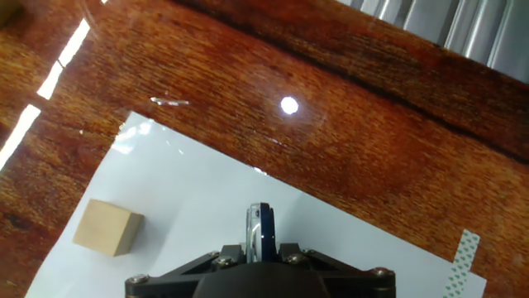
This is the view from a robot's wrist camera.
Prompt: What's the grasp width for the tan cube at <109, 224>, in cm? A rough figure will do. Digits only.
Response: 4

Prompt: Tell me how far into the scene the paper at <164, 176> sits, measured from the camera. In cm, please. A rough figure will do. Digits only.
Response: 29

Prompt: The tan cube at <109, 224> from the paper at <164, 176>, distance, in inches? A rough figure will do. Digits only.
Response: 2

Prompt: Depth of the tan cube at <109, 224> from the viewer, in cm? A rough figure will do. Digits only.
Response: 25

